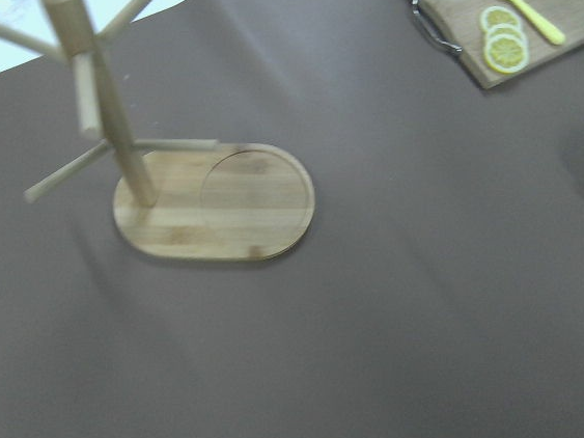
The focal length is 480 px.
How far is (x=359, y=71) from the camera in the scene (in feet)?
2.045

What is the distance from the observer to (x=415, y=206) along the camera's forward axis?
558 mm

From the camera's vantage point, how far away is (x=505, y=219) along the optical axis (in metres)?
0.561

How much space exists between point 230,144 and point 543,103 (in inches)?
16.14

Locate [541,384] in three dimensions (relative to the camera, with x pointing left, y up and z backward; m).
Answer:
(-0.255, -0.169, -0.494)

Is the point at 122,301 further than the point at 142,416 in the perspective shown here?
Yes

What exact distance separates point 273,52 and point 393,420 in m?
0.456

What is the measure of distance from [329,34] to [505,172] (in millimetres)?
287

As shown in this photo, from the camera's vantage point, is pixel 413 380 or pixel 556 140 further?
pixel 556 140

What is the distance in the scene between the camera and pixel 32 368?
45.9 cm

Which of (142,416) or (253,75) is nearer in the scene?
(142,416)

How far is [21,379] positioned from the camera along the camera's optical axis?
45.5 cm

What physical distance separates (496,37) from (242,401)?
54.3 cm

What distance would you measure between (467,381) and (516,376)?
0.053 m

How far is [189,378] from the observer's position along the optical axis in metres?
0.468

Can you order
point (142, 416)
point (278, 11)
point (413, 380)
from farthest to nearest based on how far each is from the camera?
point (278, 11) → point (413, 380) → point (142, 416)

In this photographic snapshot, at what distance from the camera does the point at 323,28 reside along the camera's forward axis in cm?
64.5

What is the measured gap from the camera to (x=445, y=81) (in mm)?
629

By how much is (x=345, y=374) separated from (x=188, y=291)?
0.181 meters

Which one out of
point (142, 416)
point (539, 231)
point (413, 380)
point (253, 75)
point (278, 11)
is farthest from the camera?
point (278, 11)

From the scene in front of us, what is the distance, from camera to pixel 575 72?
65.5cm

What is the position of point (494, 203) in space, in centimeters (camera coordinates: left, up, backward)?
(-23.7, 1.8, -56.8)

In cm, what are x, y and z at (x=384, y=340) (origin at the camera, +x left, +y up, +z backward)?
(-9.5, -12.5, -49.7)
